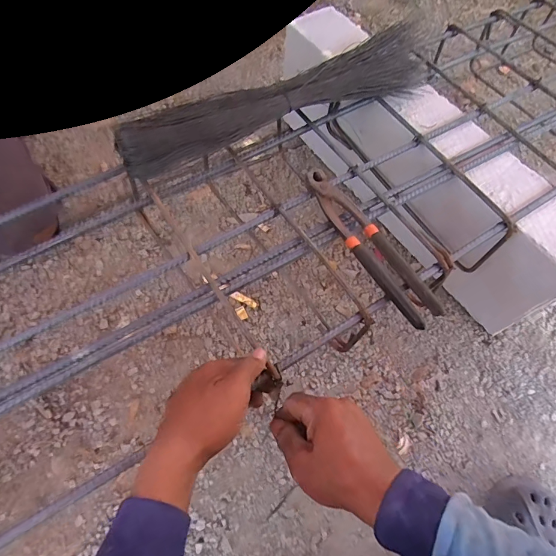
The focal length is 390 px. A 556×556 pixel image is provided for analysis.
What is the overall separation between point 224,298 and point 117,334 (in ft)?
0.389

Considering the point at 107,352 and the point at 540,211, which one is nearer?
the point at 107,352

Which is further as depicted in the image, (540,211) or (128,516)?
(540,211)

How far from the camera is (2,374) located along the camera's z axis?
0.558 metres

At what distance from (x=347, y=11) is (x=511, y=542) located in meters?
1.209

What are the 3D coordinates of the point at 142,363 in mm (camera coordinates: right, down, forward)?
(-200, 126, 576)

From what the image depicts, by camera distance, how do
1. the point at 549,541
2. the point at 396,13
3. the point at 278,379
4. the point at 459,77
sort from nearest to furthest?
1. the point at 278,379
2. the point at 549,541
3. the point at 459,77
4. the point at 396,13

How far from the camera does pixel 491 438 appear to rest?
1.856 feet

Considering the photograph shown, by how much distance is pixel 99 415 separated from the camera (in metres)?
0.539

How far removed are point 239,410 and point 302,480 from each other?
0.074 meters

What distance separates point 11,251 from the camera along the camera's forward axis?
1.983 feet

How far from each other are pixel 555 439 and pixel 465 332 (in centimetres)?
18.8

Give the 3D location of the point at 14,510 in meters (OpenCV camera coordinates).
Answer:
(-0.326, 0.288, 0.484)

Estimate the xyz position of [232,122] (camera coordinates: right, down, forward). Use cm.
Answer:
(-5.5, -18.9, 47.4)

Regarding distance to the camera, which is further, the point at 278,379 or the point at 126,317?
the point at 126,317

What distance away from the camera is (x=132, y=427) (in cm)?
53.1

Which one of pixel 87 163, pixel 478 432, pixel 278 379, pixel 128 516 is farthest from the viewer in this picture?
pixel 87 163

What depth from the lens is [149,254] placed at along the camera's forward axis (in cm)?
67.2

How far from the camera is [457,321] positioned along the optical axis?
647 mm

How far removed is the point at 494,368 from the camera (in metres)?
0.608

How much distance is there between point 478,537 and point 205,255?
1.750 feet

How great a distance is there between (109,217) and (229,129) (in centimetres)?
33.9

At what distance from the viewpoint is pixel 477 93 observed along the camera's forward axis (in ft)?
3.090
